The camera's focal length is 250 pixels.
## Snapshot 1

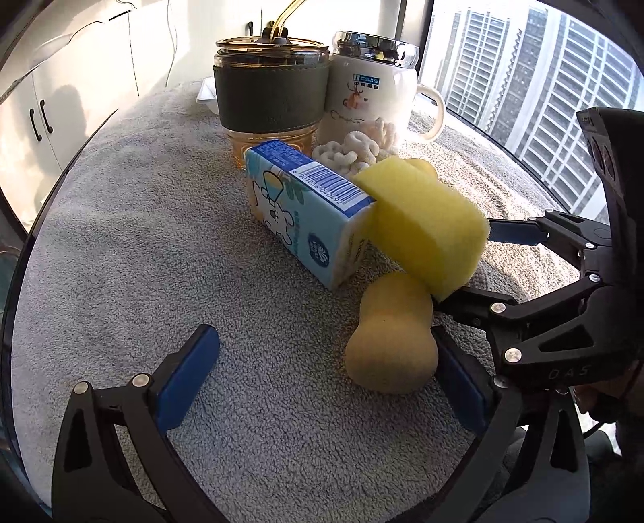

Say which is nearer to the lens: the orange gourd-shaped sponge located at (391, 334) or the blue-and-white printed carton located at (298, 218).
orange gourd-shaped sponge

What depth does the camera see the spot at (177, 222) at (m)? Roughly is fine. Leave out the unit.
0.15

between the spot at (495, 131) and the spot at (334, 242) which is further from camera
spot at (495, 131)

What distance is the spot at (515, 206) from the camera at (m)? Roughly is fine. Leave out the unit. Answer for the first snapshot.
0.21

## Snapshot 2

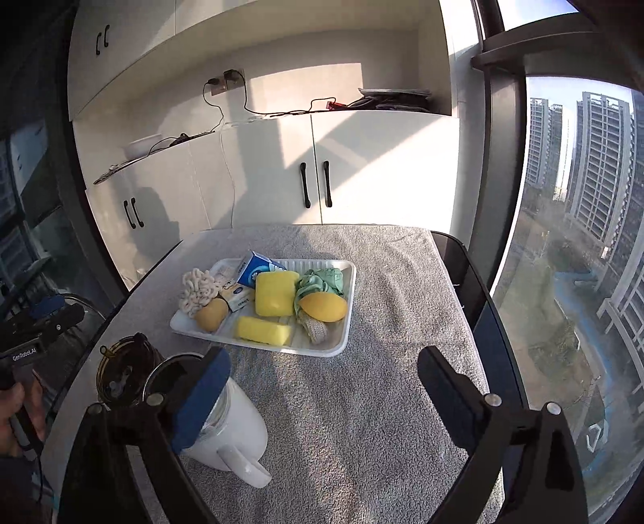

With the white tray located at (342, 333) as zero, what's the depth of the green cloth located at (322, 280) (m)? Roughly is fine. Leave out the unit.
0.06

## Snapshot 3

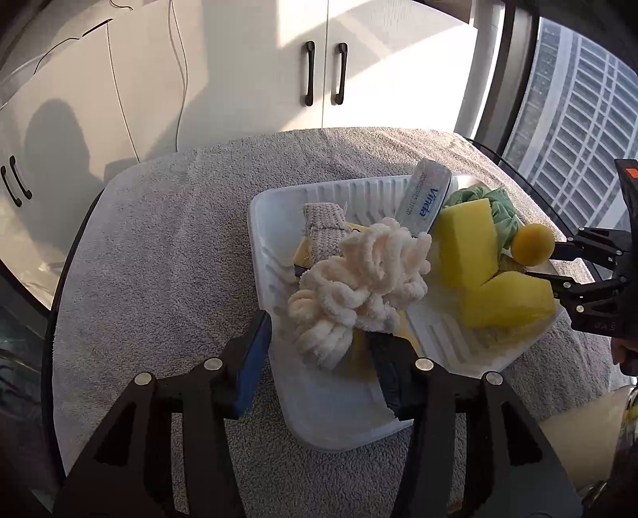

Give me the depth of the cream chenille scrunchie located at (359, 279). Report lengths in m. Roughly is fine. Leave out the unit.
0.10

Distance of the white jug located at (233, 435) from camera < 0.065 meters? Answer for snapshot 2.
No

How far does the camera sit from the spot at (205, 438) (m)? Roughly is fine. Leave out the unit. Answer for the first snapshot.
0.08

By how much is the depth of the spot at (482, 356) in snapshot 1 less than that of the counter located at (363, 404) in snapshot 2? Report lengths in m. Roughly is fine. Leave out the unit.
0.14

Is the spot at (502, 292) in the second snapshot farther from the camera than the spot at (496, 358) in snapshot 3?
Yes

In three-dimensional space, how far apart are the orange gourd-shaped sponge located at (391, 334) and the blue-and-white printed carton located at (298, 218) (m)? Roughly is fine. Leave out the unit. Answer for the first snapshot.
0.07

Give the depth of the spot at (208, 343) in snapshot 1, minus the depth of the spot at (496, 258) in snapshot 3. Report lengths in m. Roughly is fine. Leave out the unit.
-0.07

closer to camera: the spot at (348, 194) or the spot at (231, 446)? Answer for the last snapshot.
spot at (231, 446)

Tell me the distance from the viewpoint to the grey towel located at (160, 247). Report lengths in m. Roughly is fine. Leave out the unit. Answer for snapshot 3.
0.20

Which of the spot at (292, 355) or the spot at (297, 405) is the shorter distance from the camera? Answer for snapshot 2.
spot at (297, 405)

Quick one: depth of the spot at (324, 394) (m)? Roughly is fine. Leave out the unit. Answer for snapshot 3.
0.13

